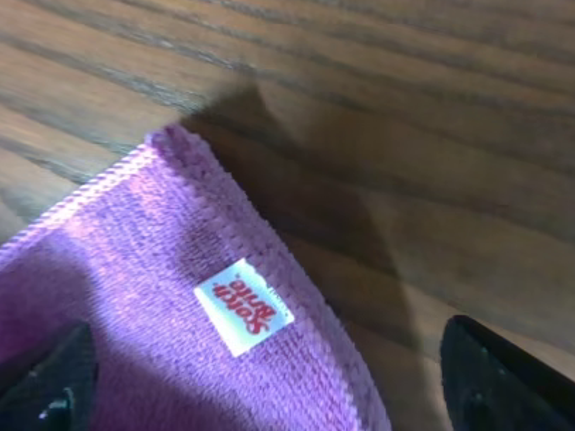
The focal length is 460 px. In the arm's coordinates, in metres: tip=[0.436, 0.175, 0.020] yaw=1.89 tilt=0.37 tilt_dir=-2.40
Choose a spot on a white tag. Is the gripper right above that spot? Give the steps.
White tag: pixel (247, 313)
Going straight down, the gripper lands at: (273, 319)
Gap right in the image ≈ -0.006 m
Gap up in the image ≈ 0.001 m
Image right, in the arm's axes = (cos(yaw), sin(yaw)) = (cos(1.89), sin(1.89)) = (-0.314, 0.949)
Image up, in the arm's axes = (-sin(yaw), cos(yaw)) = (-0.949, -0.314)
Move = gap right × image right + gap up × image up = -0.006 × (-0.314, 0.949) + 0.001 × (-0.949, -0.314) = (0.001, -0.006) m
New position = tip + move = (0.436, 0.175) + (0.001, -0.006) = (0.437, 0.169) m
Distance to move = √(0.001² + (-0.006)²) = 0.006 m
Lined up (within 0.02 m)? 0.006 < 0.02, so yes
